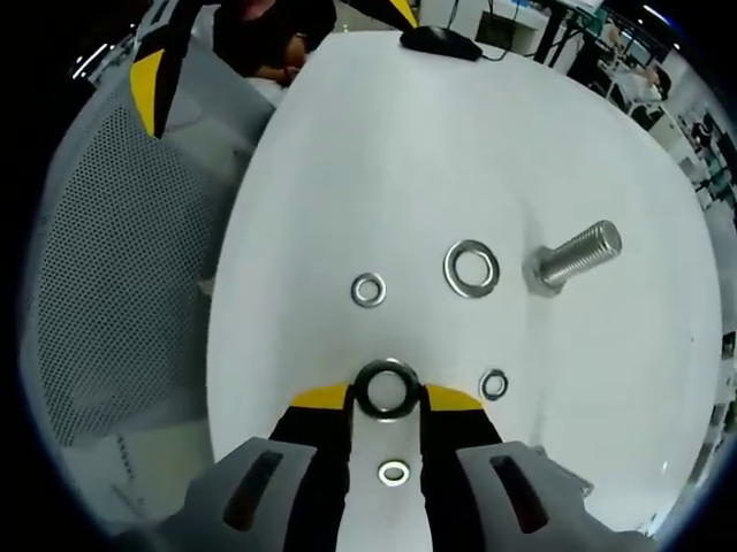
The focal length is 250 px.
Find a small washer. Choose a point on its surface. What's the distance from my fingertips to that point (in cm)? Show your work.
Where the fingertips would meet: pixel (384, 393), depth ≈ 12.5 cm
Small washer: pixel (370, 276), depth ≈ 13.7 cm
Forward = object depth − fingertip depth = 13.7 − 12.5 = 1.2 cm
Right of the fingertips ≈ -0.8 cm
Down from the fingertips ≈ -6.5 cm
Distance = √(forward² + right² + down²) = √(1.2² + (-0.8)² + (-6.5)²) = 6.7 cm
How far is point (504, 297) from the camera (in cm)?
13.2
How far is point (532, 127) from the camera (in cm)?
16.9
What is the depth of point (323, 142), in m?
0.164
